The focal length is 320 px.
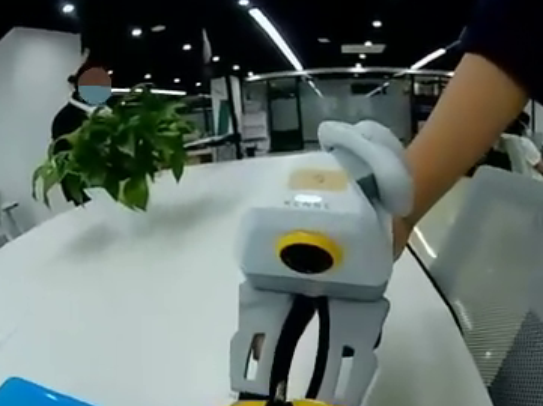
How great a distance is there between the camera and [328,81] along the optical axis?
5420 millimetres

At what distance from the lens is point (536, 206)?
266 millimetres

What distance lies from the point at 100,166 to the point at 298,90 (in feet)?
17.382

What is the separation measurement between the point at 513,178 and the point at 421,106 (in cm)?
580.0

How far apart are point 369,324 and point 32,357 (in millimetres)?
380

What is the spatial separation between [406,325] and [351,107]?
223.49 inches

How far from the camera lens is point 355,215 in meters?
0.125

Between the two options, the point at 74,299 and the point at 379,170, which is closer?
the point at 379,170

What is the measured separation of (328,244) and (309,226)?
0.037 ft

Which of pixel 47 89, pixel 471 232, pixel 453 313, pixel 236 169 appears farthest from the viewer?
pixel 47 89

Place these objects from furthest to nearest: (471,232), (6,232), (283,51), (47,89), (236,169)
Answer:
(283,51), (47,89), (6,232), (236,169), (471,232)

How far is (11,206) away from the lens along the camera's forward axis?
2.156 meters

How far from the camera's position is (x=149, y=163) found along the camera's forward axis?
2.145ft

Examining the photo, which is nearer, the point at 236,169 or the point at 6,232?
the point at 236,169

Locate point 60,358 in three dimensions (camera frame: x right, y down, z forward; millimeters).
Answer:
(-243, 165, 270)

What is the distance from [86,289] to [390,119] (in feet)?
19.153

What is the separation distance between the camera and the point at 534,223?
0.265m

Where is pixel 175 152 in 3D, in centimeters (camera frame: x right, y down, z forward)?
(-21.7, -12.0, 69.7)

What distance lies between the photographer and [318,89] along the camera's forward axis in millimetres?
5463

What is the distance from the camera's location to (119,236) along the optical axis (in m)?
0.692

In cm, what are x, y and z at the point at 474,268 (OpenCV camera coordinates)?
(25.7, 7.2, 33.5)

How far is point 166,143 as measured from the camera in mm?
672

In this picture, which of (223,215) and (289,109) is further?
(289,109)
